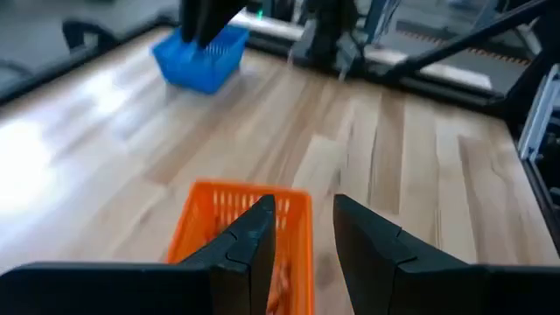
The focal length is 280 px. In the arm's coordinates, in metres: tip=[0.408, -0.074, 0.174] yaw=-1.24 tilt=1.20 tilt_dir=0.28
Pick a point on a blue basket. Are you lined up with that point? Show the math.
Blue basket: pixel (197, 69)
Going straight down, the gripper lands: below the image
Gap right in the image: about -0.127 m
Gap up in the image: about 0.345 m
Image right, in the arm's axes = (cos(yaw), sin(yaw)) = (cos(-1.24), sin(-1.24)) = (0.325, -0.946)
Image up, in the arm's axes = (-sin(yaw), cos(yaw)) = (0.946, 0.325)
Move = gap right * image right + gap up * image up = -0.127 * (0.325, -0.946) + 0.345 * (0.946, 0.325) = (0.285, 0.232) m
Target = tip + move = (0.408, -0.074) + (0.285, 0.232) = (0.693, 0.158) m
Distance to move = sqrt(0.285^2 + 0.232^2) = 0.367 m
Lined up (within 0.02 m)? 0.367 >= 0.02, so no
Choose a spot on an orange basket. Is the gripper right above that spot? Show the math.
Orange basket: pixel (220, 200)
Going straight down, the gripper lands: below the image
Gap right in the image: about -0.054 m
Gap up in the image: about 0.111 m
Image right, in the arm's axes = (cos(yaw), sin(yaw)) = (cos(-1.24), sin(-1.24)) = (0.325, -0.946)
Image up, in the arm's axes = (-sin(yaw), cos(yaw)) = (0.946, 0.325)
Move = gap right * image right + gap up * image up = -0.054 * (0.325, -0.946) + 0.111 * (0.946, 0.325) = (0.087, 0.087) m
Target = tip + move = (0.408, -0.074) + (0.087, 0.087) = (0.495, 0.013) m
Distance to move = sqrt(0.087^2 + 0.087^2) = 0.123 m
Lined up (within 0.02 m)? 0.123 >= 0.02, so no
